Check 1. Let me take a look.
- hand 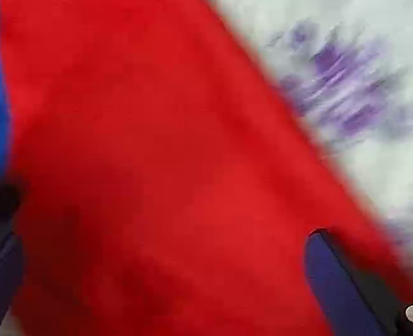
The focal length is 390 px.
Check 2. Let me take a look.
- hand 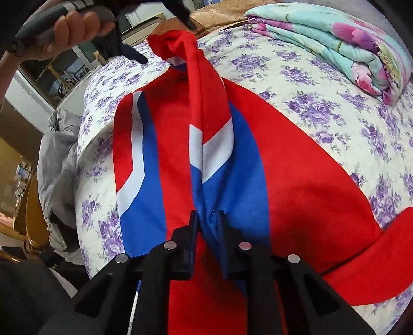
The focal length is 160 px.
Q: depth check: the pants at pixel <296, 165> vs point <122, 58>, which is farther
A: Point <122, 58>.
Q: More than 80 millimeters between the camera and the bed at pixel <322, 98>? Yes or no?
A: Yes.
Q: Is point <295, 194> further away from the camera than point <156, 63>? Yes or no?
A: No.
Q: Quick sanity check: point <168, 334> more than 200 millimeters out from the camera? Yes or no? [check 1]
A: No.
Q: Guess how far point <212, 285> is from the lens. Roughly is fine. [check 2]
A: 107 millimeters.
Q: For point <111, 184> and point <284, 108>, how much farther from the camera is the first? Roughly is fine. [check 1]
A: 29 millimeters.
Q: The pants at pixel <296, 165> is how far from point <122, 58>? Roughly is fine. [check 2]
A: 741 millimeters.
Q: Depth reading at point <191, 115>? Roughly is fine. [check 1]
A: 177 millimeters.
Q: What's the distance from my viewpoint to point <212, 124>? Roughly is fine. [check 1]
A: 171 millimeters.
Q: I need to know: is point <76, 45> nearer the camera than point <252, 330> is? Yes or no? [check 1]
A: No.
